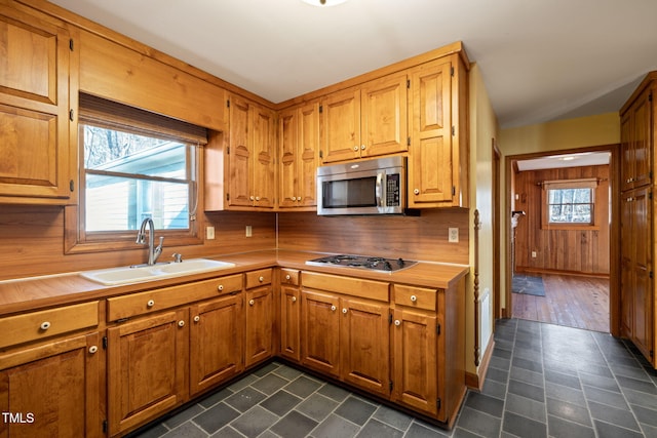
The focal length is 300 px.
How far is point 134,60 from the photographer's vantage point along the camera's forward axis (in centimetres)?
196

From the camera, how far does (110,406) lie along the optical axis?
1556 mm

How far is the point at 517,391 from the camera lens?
2.16 meters

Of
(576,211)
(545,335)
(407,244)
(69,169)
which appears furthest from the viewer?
(576,211)

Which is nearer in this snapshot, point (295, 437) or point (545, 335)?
point (295, 437)

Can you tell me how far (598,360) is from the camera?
2.63m

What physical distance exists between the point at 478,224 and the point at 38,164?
2829 mm

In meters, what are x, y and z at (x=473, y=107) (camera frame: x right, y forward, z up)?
(1.09, 2.22, 0.84)

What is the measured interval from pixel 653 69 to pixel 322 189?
275 centimetres

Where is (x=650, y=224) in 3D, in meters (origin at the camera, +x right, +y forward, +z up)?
(2.60, 2.40, -0.04)

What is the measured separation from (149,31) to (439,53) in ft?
6.20

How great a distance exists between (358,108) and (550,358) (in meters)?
2.78

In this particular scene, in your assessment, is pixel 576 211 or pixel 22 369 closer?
pixel 22 369

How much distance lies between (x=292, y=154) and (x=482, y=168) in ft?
5.64

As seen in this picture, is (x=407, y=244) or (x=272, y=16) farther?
(x=407, y=244)

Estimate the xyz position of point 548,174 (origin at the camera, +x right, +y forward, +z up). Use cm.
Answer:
(499, 673, 100)

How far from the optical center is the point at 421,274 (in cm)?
193

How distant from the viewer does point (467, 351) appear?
222 cm

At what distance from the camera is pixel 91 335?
149 cm

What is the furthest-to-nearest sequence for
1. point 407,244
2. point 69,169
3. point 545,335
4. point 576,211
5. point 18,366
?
point 576,211
point 545,335
point 407,244
point 69,169
point 18,366

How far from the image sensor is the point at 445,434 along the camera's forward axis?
5.68ft

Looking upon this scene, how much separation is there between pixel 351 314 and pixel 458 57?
1899mm

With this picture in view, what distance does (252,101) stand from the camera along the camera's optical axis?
278cm
